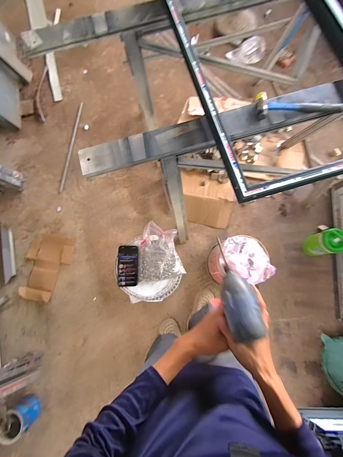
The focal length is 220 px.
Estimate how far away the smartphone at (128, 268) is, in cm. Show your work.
Edge pixels: (128, 245), (127, 286)
Actual size across the line of sight ≈ 16.6 cm
Size in the image = sqrt((128 - 127)^2 + (286 - 245)^2) = 41 px
Distance from the camera = focal length * actual size / size in the image = 220 * 16.6 / 41 = 89.1 cm
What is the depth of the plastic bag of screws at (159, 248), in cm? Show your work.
Edge pixels: (151, 221), (151, 281)
Actual size across the line of sight ≈ 24.1 cm
Size in the image = 281 - 221 = 60 px
Distance from the camera = focal length * actual size / size in the image = 220 * 24.1 / 60 = 88.4 cm
